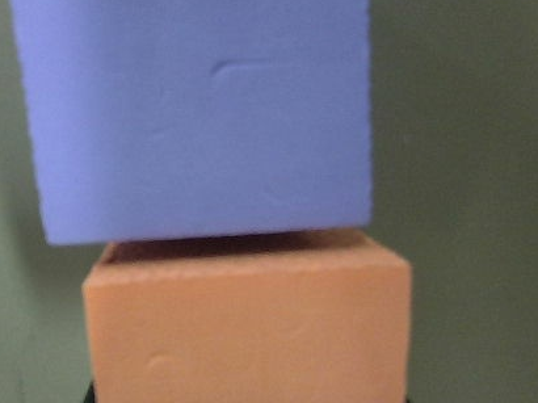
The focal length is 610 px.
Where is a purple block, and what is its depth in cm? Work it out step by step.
Location: (194, 50)
Endpoints: (23, 82), (367, 74)
Span in pixels = √((367 − 23)² + (82 − 74)²) = 344 px
True span ≈ 5.9 cm
Distance = focal length × true span / span in pixels = 610 × 5.9 / 344 = 10.5 cm
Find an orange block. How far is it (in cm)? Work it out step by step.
Location: (251, 353)
Endpoints: (96, 389), (404, 389)
Span in pixels = 404 − 96 = 308 px
True span ≈ 5.5 cm
Distance = focal length × true span / span in pixels = 610 × 5.5 / 308 = 10.9 cm
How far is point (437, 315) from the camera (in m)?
0.181
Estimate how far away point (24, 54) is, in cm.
10.4
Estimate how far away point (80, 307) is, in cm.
18.0
